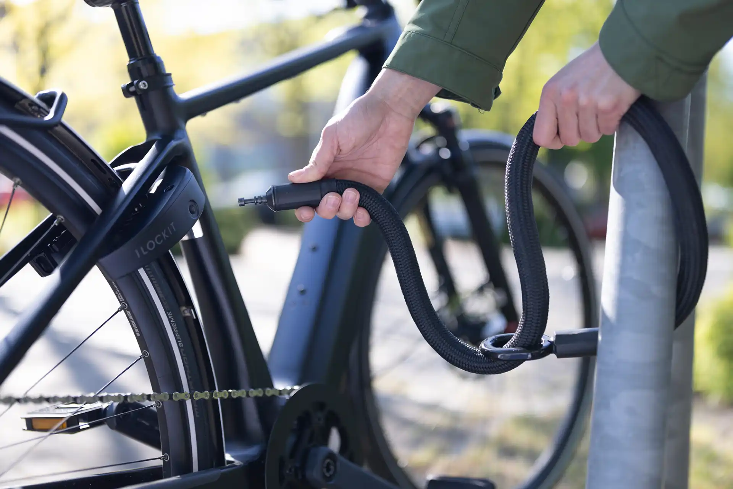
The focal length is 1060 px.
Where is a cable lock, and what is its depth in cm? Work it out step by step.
Location: (525, 247)
Opposite edges: (239, 203), (704, 229)
Span in pixels = sqrt((704 - 239)^2 + (229 - 203)^2) = 466 px
Actual span ≈ 42.7 cm
Distance from the camera = focal length * actual span / span in pixels = 1060 * 42.7 / 466 = 97.1 cm
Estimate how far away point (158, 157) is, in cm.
108.2
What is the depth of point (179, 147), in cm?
112.0
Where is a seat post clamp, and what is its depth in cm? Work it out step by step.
Location: (146, 85)
Opposite edges: (122, 92), (172, 78)
Span in pixels = sqrt((172 - 122)^2 + (92 - 78)^2) = 52 px
Actual span ≈ 5.5 cm
Distance from the camera = focal length * actual span / span in pixels = 1060 * 5.5 / 52 = 112.1 cm
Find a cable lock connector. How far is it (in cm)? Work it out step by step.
Location: (293, 195)
Opposite edges: (239, 204), (338, 188)
Span in pixels = sqrt((338 - 239)^2 + (204 - 188)^2) = 100 px
Actual span ≈ 10.2 cm
Distance from the camera = focal length * actual span / span in pixels = 1060 * 10.2 / 100 = 108.1 cm
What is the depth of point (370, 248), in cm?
138.4
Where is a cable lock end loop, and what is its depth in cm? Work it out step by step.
Location: (514, 352)
Opposite edges: (478, 347), (552, 350)
Span in pixels = sqrt((552 - 478)^2 + (350 - 347)^2) = 74 px
Actual span ≈ 6.9 cm
Distance from the camera = focal length * actual span / span in pixels = 1060 * 6.9 / 74 = 98.8 cm
